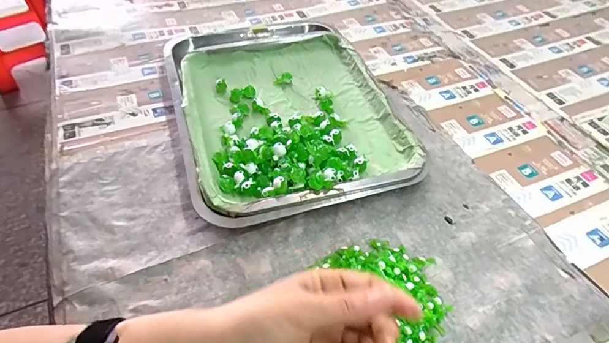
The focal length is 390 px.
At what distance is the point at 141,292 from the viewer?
34.2cm

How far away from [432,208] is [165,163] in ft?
0.97

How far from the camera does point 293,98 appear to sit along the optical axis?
20.82 inches

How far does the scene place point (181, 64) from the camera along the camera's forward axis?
531 mm

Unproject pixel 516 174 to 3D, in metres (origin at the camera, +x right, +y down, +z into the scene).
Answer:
(0.249, 0.003, 0.462)

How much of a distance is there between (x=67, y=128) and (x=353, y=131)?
34.6 cm

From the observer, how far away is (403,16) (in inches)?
27.57

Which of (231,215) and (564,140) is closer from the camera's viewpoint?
(231,215)

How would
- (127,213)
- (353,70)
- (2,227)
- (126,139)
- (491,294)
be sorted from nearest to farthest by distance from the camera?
(491,294), (127,213), (126,139), (353,70), (2,227)

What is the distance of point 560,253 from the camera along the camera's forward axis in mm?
390

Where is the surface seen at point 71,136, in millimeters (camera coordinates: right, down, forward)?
(-277, -41, 469)

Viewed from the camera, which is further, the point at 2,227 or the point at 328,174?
the point at 2,227

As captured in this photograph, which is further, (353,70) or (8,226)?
(8,226)

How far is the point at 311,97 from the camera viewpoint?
0.52 m

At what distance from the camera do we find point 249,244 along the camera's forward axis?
383 millimetres

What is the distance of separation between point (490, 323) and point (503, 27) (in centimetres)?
55.8

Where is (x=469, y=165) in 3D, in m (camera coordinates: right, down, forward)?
(0.197, -0.008, 0.469)

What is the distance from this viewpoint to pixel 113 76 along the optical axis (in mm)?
550

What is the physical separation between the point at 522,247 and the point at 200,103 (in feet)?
1.28

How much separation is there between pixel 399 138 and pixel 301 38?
243mm

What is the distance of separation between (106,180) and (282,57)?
0.29 metres

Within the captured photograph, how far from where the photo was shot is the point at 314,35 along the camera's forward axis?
23.64 inches

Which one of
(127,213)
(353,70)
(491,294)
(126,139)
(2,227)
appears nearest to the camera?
(491,294)
